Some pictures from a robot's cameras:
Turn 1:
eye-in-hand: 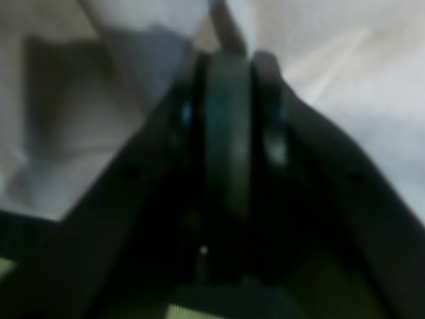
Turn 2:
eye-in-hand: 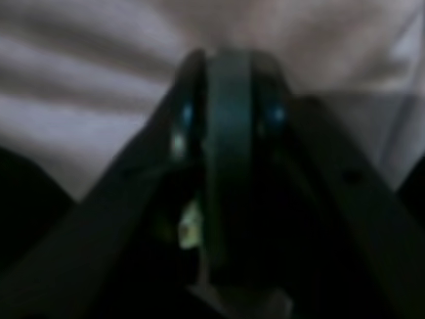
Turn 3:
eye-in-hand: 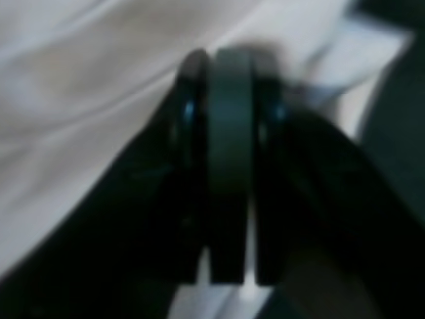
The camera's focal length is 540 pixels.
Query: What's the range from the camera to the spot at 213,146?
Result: 3.7 in
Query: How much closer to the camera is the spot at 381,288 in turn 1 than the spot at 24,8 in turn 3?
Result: 3.4 in
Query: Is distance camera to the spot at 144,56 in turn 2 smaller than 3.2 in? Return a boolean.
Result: false
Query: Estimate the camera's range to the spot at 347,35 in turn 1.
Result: 5.7 in
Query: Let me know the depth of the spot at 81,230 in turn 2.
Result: 2.9 in
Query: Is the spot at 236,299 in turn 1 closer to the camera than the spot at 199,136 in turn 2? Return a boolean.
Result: false
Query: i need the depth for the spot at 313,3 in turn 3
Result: 5.0 in
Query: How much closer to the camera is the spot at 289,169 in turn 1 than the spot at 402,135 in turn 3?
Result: 1.9 in
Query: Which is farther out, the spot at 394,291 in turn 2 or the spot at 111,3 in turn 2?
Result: the spot at 111,3 in turn 2
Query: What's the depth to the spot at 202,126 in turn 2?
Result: 3.7 in
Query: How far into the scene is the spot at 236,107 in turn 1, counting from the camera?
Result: 3.7 in
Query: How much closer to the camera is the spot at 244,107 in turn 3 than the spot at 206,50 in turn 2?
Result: 0.8 in
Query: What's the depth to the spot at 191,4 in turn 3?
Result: 5.2 in
